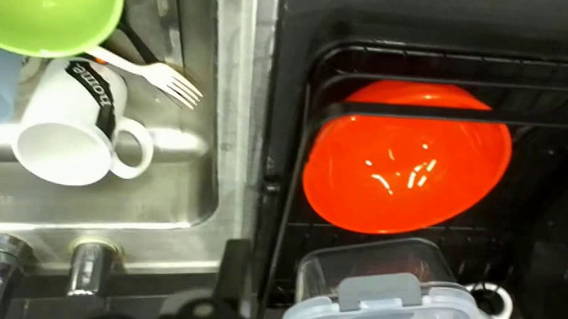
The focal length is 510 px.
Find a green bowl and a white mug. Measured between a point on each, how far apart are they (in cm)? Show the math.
Green bowl: at (36, 3), depth ≈ 41.8 cm
White mug: at (73, 125), depth ≈ 45.0 cm
Offset in the image plane ≈ 9.7 cm
Depth offset = 45.0 - 41.8 = 3.2 cm
Total distance = sqrt(offset in the image plane^2 + depth offset^2) = sqrt(9.7^2 + 3.2^2) = 10.2 cm
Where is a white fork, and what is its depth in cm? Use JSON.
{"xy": [156, 72], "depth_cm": 52.3}
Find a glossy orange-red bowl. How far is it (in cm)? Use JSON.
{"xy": [399, 172], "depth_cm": 38.4}
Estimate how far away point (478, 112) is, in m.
0.278
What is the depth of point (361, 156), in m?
0.374
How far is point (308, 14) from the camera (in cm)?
35.2
